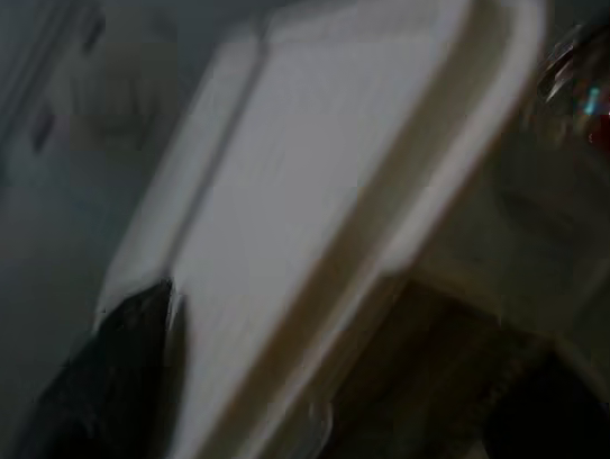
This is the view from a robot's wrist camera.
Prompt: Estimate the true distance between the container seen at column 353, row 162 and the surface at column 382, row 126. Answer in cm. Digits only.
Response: 0.7

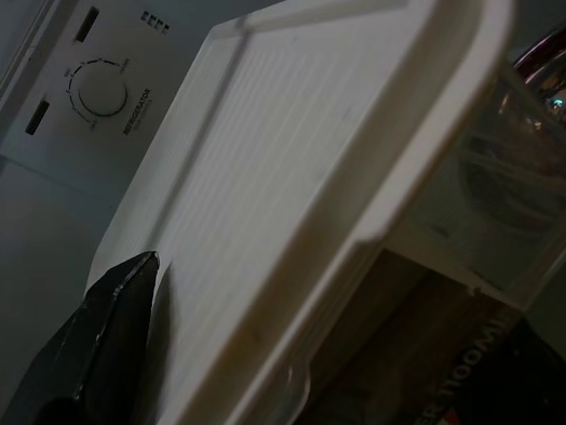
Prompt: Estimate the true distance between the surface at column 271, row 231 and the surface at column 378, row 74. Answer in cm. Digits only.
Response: 3.0

